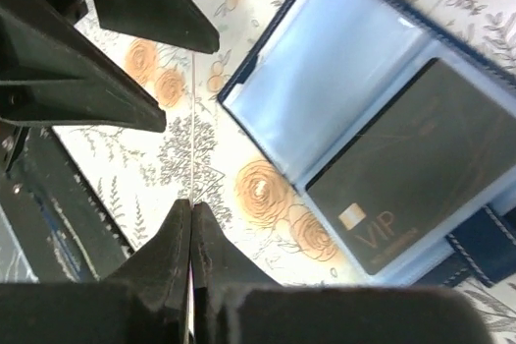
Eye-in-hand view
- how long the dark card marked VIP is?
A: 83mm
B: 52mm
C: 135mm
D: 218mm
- A
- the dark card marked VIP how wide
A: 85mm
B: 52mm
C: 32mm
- B
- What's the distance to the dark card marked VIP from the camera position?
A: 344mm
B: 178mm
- B
